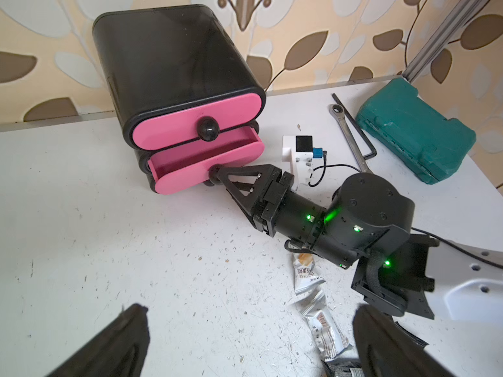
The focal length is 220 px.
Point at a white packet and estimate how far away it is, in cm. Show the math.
Location: (332, 343)
Opposite edges: (311, 331), (333, 320)
Size in the image = √((333 - 311)² + (331 - 320)²) = 25 px
Actual size ≈ 3.8 cm
Distance from the camera = focal length × actual size / size in the image = 220 × 3.8 / 25 = 33.4 cm
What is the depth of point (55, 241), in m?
0.34
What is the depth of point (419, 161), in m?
0.48
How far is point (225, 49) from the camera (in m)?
0.32
